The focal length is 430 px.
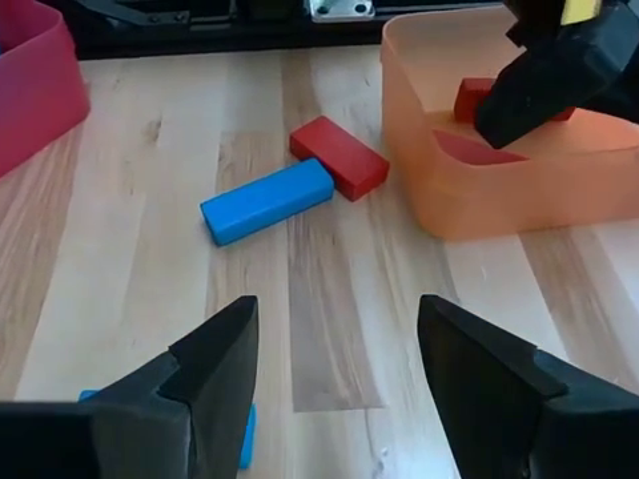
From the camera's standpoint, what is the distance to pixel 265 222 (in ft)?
0.808

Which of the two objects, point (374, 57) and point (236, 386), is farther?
point (374, 57)

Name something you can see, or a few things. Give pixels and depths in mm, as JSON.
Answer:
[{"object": "red bar", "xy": [338, 157], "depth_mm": 266}, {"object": "blue bar", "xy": [266, 201], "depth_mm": 245}]

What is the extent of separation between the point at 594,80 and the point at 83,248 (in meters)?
0.254

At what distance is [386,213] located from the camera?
25.9 cm

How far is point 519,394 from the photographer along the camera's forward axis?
66 mm

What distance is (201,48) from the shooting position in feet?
1.153

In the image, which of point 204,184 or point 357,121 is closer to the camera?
point 204,184

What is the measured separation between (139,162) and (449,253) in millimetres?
205

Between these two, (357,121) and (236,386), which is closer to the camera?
(236,386)

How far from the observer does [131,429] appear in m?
0.043

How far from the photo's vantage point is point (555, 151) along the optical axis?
0.289 metres

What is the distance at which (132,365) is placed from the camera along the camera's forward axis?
203mm

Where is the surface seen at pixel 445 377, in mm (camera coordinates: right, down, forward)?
(26, 29, 91)

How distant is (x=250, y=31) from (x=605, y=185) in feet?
0.894

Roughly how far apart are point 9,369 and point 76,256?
0.067m

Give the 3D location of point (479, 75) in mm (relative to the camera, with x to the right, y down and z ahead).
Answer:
(107, -110, 295)

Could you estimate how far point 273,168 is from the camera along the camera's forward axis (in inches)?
11.03
